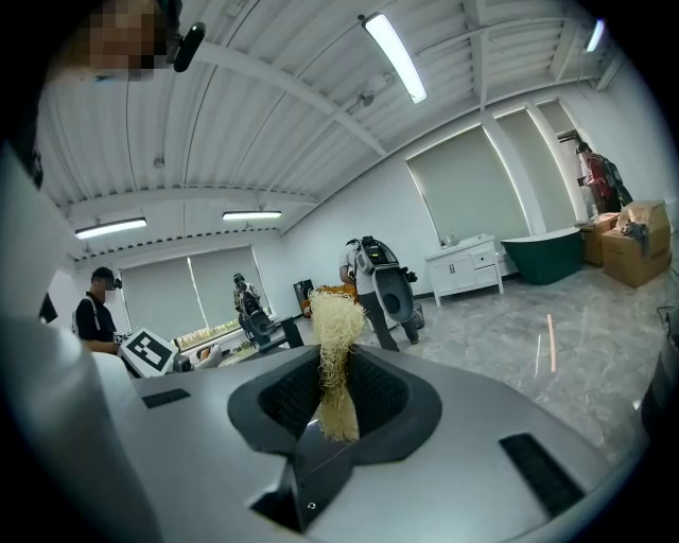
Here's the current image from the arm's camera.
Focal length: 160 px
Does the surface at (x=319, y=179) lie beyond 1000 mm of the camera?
yes
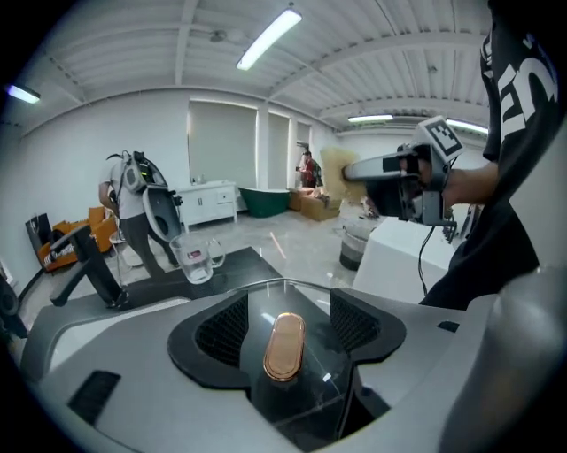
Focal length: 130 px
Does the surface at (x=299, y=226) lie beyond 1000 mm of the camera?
yes
